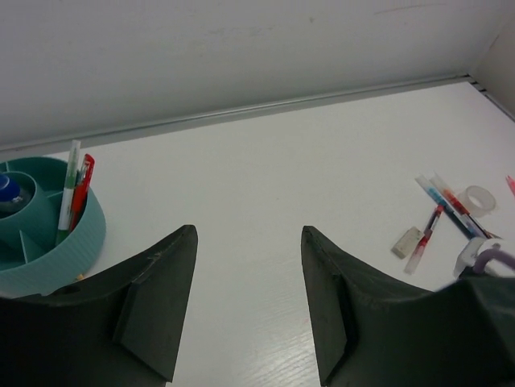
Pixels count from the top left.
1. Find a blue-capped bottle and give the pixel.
7,190
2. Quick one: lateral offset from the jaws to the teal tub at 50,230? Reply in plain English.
The side offset from the fingertips to the teal tub at 50,230 works out to 0.225 meters left.
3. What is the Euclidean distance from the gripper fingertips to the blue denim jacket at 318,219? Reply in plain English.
I can't tell, because I don't see any blue denim jacket.
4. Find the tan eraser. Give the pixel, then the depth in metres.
408,242, 0.453 meters
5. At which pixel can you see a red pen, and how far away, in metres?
78,189, 0.348 meters
